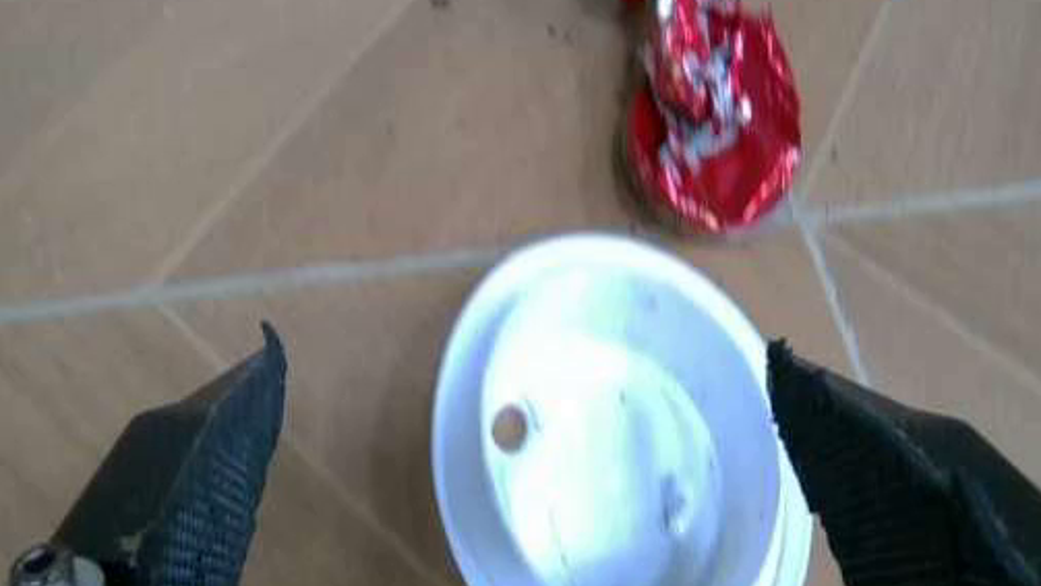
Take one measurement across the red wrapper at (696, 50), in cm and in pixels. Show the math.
True span ≈ 4.9 cm
Edge pixels: (641, 51), (782, 49)
Span in pixels = √((782 - 641)² + (51 - 49)²) = 141 px
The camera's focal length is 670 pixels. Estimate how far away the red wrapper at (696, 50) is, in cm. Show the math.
Distance from the camera = focal length × true span / span in pixels = 670 × 4.9 / 141 = 23.3 cm
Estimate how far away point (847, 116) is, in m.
0.25
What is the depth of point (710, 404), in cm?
18.7
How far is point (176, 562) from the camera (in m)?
0.08
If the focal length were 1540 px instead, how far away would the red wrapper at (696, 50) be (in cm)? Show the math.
Distance from the camera = focal length × true span / span in pixels = 1540 × 4.9 / 141 = 53.5 cm
